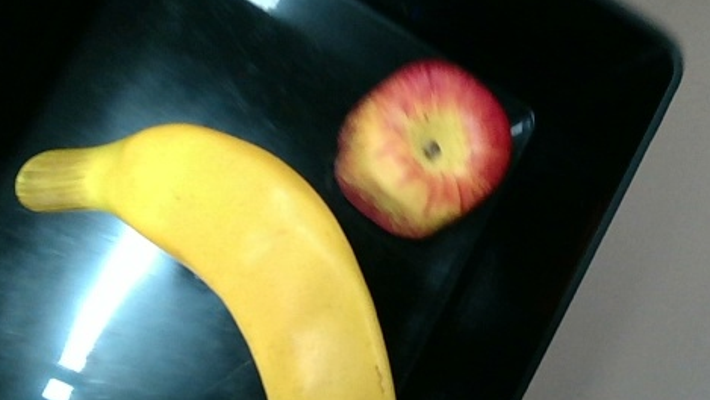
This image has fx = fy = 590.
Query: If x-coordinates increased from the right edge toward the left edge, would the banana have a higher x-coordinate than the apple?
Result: Yes.
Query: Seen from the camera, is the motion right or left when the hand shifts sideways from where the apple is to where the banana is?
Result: Left.
